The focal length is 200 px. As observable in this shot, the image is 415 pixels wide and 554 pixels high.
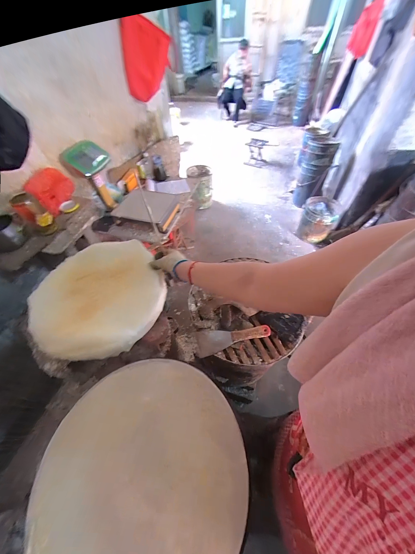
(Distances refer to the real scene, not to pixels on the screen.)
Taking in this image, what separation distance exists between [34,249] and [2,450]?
108.7 centimetres

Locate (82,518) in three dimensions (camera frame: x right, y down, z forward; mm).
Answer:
(-199, 386, 318)

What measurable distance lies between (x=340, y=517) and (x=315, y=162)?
9.219 feet

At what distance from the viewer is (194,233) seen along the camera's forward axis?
207.1 cm

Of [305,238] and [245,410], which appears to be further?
[305,238]

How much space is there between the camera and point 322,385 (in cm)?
20.0

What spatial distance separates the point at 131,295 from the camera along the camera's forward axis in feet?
1.985

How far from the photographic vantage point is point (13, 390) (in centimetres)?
109.1

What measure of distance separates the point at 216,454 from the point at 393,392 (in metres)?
0.362

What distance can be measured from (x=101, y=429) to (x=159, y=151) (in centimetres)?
209.2

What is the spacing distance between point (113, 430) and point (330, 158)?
2.835 meters

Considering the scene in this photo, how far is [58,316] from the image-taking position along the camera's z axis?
0.537 m

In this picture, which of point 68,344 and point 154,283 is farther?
point 154,283

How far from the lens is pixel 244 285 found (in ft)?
1.301

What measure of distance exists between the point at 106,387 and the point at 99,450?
11.0 centimetres

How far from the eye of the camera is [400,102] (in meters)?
1.603

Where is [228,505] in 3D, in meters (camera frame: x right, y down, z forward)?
(0.034, 0.383, 0.334)

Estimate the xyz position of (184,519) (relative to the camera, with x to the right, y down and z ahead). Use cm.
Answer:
(-3.8, 39.3, 32.3)

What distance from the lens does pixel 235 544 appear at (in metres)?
0.311

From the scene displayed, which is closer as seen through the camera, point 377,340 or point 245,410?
point 377,340

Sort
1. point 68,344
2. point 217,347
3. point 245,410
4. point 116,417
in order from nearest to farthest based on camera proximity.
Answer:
point 116,417 → point 68,344 → point 217,347 → point 245,410

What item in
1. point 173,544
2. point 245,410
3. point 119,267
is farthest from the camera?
point 245,410

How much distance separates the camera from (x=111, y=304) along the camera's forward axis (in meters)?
0.577
